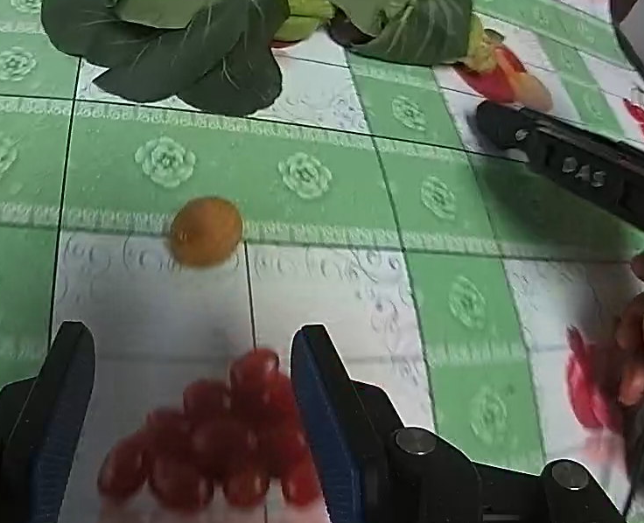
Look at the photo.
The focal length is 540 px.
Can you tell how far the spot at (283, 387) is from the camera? 18.0cm.
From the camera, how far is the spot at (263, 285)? 19.4cm.
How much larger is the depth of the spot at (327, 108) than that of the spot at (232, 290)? 6.1cm.
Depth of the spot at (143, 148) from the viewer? 20.0cm.
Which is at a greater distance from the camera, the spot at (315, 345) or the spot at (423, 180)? The spot at (423, 180).
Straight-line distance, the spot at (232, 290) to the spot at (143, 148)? 6.8cm.
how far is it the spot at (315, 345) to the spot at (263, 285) 8.5cm.
